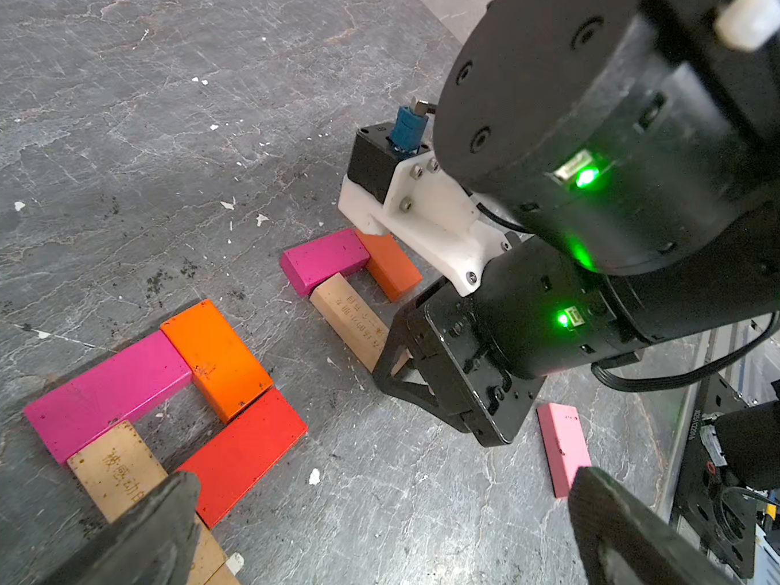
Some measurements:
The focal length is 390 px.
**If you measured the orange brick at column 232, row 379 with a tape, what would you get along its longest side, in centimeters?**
5.8

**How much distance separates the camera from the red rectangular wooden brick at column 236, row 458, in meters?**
0.182

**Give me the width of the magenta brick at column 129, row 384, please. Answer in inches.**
1.1

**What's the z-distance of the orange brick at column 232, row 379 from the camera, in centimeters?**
20.0

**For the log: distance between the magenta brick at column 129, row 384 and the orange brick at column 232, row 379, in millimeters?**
45

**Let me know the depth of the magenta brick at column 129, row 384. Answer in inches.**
7.1

